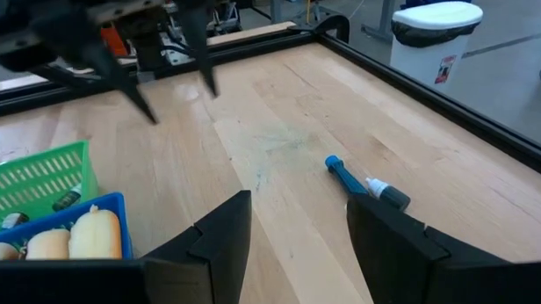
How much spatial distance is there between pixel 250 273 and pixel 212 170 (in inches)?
5.69

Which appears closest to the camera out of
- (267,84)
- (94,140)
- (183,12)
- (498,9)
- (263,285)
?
(183,12)

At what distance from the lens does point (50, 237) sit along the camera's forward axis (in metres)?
0.20

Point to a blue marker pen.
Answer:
(343,176)

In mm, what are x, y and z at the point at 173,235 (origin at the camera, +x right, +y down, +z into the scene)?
(-97, 83, 284)

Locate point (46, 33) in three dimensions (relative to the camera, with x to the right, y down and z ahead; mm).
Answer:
(-130, -68, 163)

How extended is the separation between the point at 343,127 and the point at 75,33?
1.046 ft

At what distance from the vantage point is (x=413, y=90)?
0.44 metres

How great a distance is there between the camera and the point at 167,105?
1.580 feet

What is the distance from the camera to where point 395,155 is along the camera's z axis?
347 mm

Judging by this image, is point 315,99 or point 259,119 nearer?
point 259,119

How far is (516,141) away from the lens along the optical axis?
32.6 cm

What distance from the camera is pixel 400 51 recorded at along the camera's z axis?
1.56 metres

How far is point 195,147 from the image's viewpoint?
15.34 inches

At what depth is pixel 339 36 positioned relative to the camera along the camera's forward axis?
0.67m

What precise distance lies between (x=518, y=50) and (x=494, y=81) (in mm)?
708

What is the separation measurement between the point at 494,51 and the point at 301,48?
2732mm

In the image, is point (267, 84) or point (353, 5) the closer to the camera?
point (267, 84)
